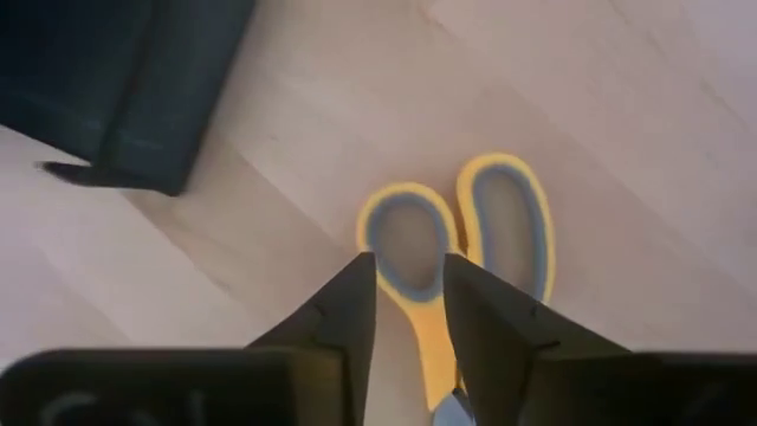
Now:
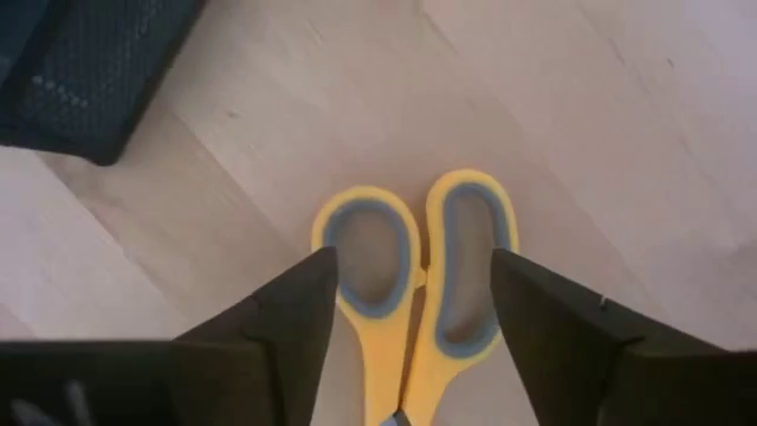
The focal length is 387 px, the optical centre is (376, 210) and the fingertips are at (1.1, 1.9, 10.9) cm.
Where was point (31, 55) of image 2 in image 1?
[117, 117]
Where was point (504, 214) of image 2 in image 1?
[532, 189]
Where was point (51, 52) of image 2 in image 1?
[128, 110]
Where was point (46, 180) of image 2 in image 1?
[131, 214]
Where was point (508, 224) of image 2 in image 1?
[537, 198]
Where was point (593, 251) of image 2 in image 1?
[628, 210]
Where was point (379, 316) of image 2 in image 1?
[426, 300]
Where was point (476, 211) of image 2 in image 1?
[505, 188]
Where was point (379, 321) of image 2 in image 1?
[427, 304]
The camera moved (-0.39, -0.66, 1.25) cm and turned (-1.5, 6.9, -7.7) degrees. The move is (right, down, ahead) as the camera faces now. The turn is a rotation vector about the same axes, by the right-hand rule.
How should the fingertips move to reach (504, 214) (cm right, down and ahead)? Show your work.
In image 1: (532, 189)
Lens distortion: small
Corrected for the turn = (532, 189) rotated by (1.5, -6.9, 7.7) degrees = (482, 197)
Disparity in x = 482 − 504 = -22 px
Pixels from centre = 482 − 376 = 106 px
Depth = (focal length × move right − pixels from centre × move ahead) / disparity = (387 × (-0.39) − 106 × 1.25) / (-22) = (-150.93 − 132.5) / (-22) = -283.43 / (-22) = 12.9 cm
Right of the camera = (x − centre x) × depth / focal length = (504 − 376) × 12.9 / 387 = 4.3 cm
Down from the camera = (y − centre y) × depth / focal length = (214 − 210) × 12.9 / 387 = 0.1 cm
Offset = (right, down, depth) − fingertips = (4.3, 0.1, 12.9) − (1.1, 1.9, 10.9) = (3.2, -1.8, 2.0) cm
Between the fingers? no
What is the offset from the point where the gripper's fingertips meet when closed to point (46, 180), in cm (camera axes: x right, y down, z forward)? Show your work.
In image 1: (131, 214)
Lens distortion: small, but the parallax is too slight for a reliable depth
Depth by eye ≈ 13.7 cm
Right of the camera = (x − centre x) × depth / focal length = (46 − 376) × 13.7 / 387 = -11.7 cm
Down from the camera = (y − centre y) × depth / focal length = (180 − 210) × 13.7 / 387 = -1.1 cm
Offset = (right, down, depth) − fingertips = (-11.7, -1.1, 13.7) − (1.1, 1.9, 10.9) = (-12.8, -3.0, 2.8) cm
Between the fingers? no
